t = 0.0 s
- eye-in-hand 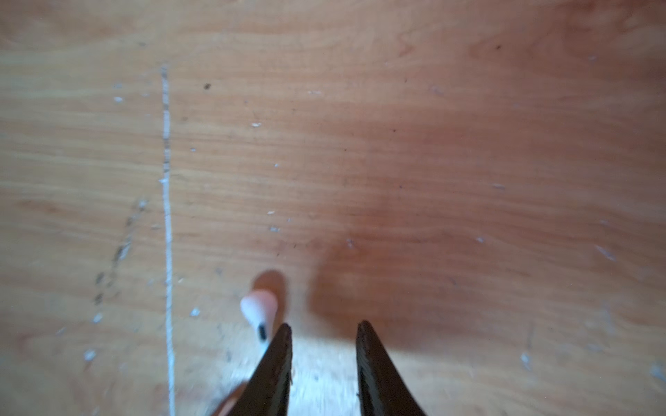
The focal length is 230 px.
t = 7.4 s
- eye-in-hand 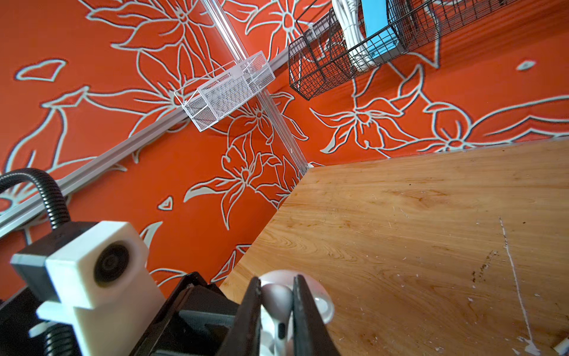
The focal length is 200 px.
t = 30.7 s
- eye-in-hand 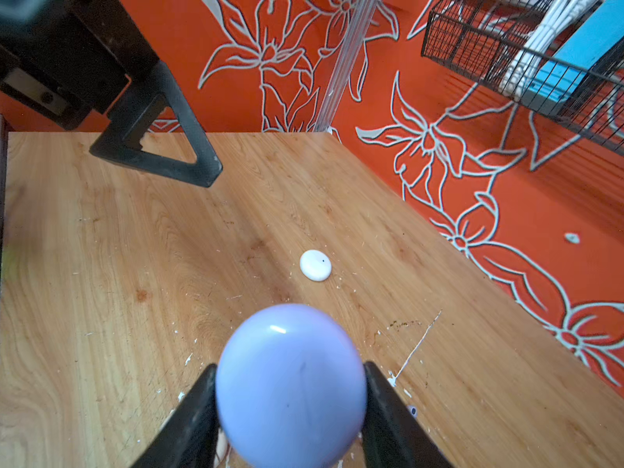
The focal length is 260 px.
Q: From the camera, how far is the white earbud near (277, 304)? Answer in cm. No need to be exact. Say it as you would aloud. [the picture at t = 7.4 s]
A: Nine centimetres
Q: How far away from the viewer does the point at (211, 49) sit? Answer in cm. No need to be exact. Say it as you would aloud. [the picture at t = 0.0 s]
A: Twelve centimetres
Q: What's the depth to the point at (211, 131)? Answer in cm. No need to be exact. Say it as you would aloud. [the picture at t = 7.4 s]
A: Sixty-five centimetres
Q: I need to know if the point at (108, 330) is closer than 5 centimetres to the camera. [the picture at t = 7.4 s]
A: No
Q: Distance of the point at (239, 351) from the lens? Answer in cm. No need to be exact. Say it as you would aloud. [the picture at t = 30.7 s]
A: Eight centimetres
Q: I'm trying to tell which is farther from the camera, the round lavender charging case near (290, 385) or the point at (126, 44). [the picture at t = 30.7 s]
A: The point at (126, 44)
